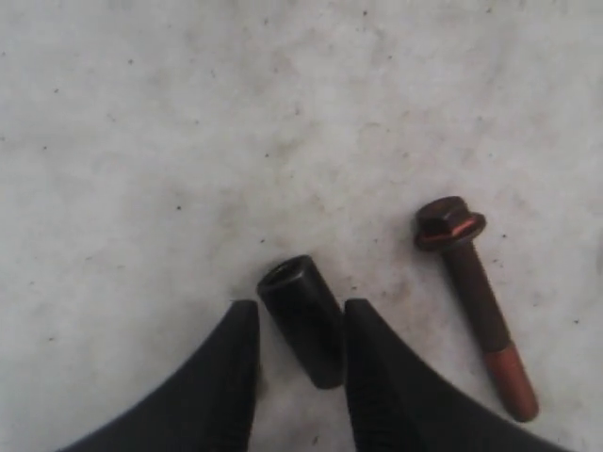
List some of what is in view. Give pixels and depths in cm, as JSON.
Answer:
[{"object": "rusty brown hex-head bolt", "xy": [476, 301], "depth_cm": 13.8}, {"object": "white cloth-covered tabletop", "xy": [142, 142], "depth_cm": 13.1}, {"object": "short black cylindrical sleeve", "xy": [306, 330], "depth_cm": 12.4}]

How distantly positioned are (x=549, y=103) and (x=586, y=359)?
3.33 inches

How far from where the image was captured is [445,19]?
0.138 m

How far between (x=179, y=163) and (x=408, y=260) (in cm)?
7.5

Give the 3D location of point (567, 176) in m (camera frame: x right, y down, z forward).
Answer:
(0.084, -0.009, 0.147)

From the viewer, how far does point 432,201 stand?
14.0cm

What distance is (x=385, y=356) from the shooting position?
8.7cm

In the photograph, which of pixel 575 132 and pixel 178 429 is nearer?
pixel 178 429

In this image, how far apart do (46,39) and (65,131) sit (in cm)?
2.5

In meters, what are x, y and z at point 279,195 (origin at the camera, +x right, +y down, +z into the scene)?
(-0.007, -0.003, 0.136)

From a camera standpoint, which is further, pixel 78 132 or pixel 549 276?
pixel 549 276

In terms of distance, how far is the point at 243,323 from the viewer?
10.0 cm

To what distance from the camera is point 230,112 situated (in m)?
0.133

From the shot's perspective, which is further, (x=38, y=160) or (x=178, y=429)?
(x=38, y=160)

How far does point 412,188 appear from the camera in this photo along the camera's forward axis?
0.141 m

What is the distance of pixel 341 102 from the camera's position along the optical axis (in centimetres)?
13.6

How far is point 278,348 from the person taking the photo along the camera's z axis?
14.0cm

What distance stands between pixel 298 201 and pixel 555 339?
96 mm
